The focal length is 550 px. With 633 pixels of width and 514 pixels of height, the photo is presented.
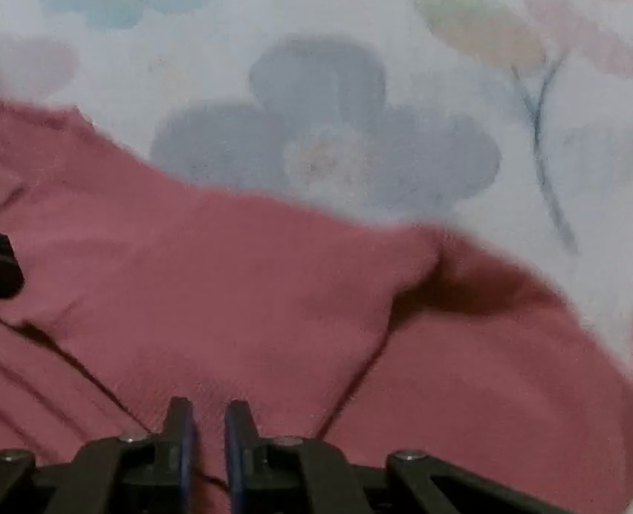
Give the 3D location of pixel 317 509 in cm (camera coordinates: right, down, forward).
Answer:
(0.1, 3.5, 7.3)

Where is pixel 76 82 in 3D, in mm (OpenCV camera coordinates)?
(-144, -110, 309)

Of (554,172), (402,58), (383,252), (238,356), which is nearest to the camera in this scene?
(238,356)

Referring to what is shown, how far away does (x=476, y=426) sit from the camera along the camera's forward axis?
182 mm

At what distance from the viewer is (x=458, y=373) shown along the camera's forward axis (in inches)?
7.65

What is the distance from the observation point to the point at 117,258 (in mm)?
214

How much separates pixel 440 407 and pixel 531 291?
0.07 metres

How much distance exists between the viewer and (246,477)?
0.09m

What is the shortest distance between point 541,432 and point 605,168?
0.16m

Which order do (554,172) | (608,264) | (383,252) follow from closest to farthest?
1. (383,252)
2. (608,264)
3. (554,172)

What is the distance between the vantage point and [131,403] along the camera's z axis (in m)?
0.16

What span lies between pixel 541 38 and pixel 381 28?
0.12 m

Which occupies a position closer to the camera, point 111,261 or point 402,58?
point 111,261

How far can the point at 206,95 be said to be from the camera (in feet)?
0.98

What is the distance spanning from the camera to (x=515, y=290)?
0.21 metres

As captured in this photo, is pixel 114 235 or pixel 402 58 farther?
pixel 402 58

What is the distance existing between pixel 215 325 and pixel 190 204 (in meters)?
0.07

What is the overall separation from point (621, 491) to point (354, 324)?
11.9cm

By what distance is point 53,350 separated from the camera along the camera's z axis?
17.2 centimetres

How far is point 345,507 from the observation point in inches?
2.89

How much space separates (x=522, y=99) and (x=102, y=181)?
0.24 metres

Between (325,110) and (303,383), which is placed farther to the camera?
(325,110)

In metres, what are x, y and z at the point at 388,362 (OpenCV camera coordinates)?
(0.026, 0.037, 0.194)
